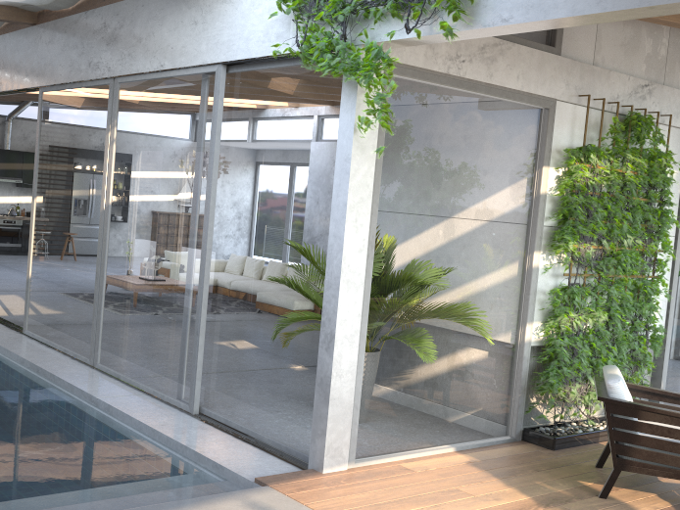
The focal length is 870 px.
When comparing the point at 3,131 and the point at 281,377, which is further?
the point at 3,131

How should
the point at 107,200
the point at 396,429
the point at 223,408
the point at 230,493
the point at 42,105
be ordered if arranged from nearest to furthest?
the point at 230,493 → the point at 396,429 → the point at 223,408 → the point at 107,200 → the point at 42,105

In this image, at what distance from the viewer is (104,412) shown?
6.79 m

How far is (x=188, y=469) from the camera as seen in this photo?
18.4 feet

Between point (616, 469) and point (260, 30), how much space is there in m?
3.80

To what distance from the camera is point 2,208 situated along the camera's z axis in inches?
748

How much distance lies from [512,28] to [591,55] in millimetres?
2630

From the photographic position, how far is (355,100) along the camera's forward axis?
540 cm

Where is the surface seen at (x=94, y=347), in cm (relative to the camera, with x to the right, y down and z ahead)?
(-233, 88, 813)

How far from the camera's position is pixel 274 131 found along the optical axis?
619cm

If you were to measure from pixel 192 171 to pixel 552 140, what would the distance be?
280 centimetres

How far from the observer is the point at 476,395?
653 cm

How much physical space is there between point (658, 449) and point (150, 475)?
3180 millimetres

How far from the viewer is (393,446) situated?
19.7 ft

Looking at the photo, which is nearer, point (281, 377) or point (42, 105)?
point (281, 377)

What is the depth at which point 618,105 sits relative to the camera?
7056mm

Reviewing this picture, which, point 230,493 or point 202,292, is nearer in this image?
point 230,493

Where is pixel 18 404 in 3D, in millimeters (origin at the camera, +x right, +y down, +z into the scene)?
(-2553, 1190, 6769)

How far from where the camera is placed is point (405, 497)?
5.24m

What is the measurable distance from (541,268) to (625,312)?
1029mm

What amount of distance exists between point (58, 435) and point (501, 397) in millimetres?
3297

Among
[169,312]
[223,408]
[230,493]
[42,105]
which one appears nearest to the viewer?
[230,493]

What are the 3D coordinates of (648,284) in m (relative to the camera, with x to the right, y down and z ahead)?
(2.58, 0.25, 7.46)
